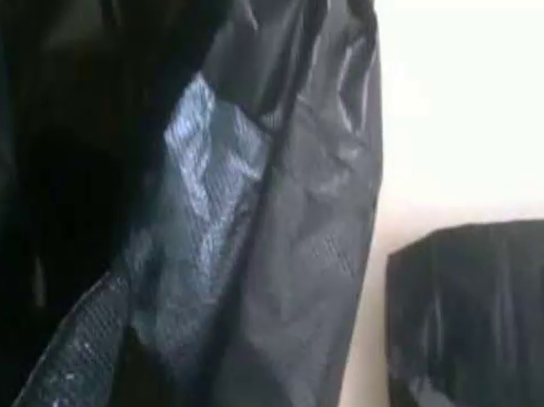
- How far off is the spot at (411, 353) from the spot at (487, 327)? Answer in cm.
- They're about 6.2 centimeters apart.
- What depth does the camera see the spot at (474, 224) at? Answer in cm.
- Roughly 44.5 centimeters.
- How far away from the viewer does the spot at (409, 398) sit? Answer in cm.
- 42.0 centimeters, roughly.
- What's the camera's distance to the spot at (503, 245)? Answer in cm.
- Close to 42.8 centimeters.
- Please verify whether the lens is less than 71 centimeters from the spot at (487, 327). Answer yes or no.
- Yes
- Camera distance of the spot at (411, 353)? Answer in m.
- I'd say 0.431 meters.
